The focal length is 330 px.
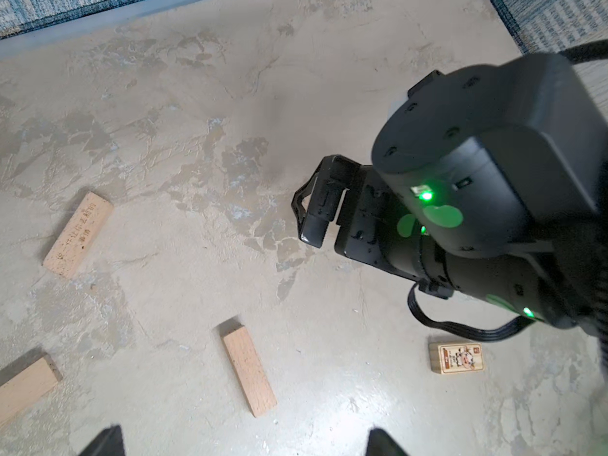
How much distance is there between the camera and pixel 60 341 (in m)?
0.258

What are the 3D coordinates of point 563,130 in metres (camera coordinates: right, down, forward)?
(0.085, -0.031, 0.128)

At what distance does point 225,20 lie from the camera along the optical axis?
1.286 feet

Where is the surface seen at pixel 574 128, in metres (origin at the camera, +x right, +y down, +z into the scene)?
(0.092, -0.033, 0.133)

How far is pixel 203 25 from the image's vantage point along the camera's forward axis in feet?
1.242

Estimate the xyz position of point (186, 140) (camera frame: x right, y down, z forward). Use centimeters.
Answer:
(-13.1, -9.0, 34.2)

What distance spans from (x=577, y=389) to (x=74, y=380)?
58.9 cm

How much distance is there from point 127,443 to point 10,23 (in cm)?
41.1

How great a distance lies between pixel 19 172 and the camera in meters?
0.269

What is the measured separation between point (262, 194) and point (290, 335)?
14.5cm

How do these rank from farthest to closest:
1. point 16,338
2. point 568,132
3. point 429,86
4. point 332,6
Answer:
point 332,6 > point 16,338 > point 429,86 > point 568,132

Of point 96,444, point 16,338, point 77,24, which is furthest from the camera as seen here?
point 77,24

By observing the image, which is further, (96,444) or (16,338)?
(16,338)

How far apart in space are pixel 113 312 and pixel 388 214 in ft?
0.828

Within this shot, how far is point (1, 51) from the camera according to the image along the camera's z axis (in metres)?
0.286

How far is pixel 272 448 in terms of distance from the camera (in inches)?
12.47

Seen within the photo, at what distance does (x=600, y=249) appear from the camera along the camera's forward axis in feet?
0.459

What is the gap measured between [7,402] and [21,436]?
3.3 cm

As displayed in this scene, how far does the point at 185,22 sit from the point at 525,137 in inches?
15.07

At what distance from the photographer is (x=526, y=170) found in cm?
13.4

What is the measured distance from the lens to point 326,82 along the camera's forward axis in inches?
17.03

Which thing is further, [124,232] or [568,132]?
[124,232]

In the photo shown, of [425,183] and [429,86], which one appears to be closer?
[425,183]
